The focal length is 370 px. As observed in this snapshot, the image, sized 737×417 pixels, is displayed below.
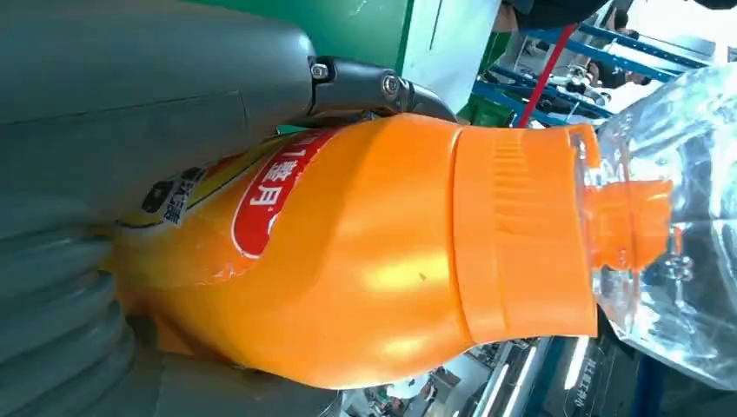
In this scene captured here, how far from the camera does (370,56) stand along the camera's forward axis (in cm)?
64.6

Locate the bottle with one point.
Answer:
(365, 261)
